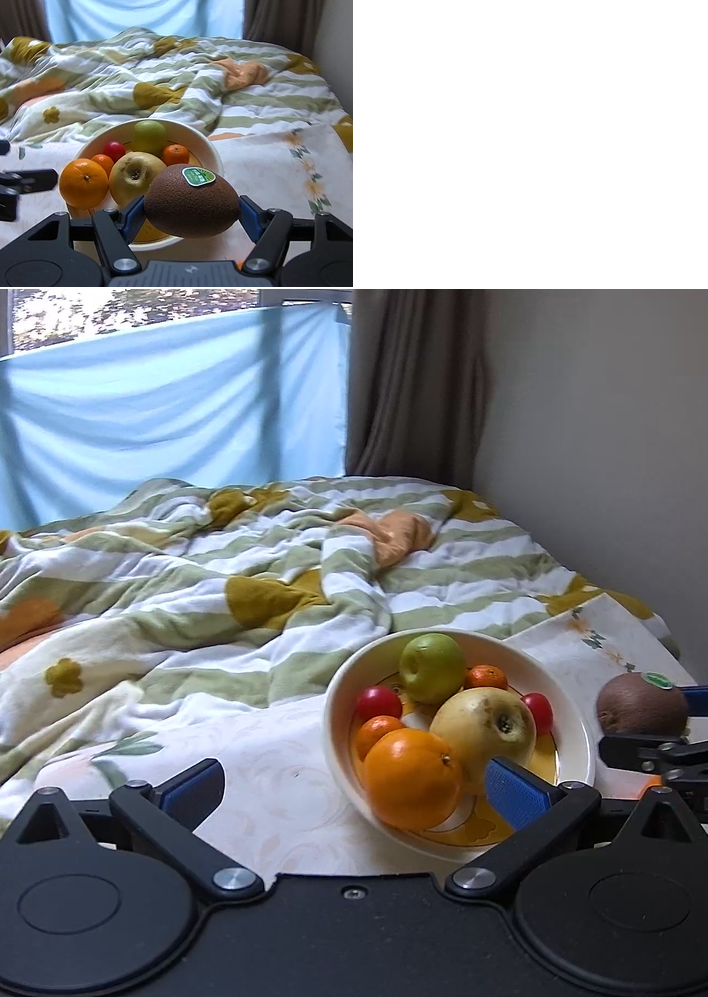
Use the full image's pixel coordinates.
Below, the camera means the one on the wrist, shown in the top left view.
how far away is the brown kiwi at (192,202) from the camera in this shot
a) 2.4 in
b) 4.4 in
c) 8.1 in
b)

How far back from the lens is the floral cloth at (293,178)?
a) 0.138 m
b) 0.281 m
b)

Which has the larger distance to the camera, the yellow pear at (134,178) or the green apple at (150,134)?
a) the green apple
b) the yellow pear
a)

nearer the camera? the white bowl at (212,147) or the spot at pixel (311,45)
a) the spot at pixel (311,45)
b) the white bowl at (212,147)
b)

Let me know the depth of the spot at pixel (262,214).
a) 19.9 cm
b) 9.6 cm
b)

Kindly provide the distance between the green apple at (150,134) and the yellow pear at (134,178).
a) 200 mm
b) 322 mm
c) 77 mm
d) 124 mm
c)

